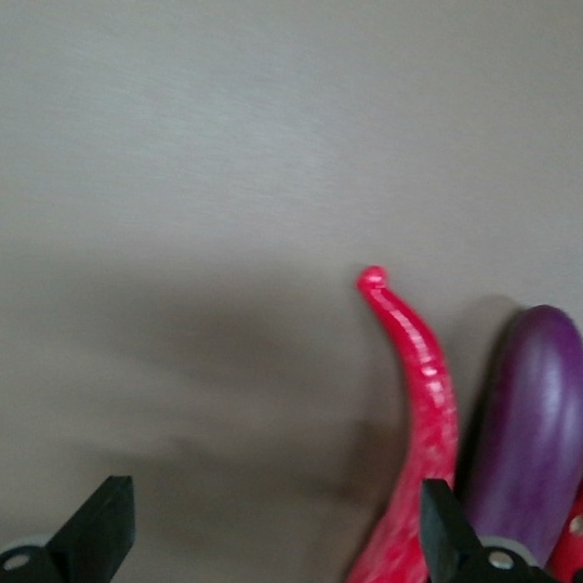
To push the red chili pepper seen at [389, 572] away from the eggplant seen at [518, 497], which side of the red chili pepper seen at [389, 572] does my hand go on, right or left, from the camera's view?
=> right
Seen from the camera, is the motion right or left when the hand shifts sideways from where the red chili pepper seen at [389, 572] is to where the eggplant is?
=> right
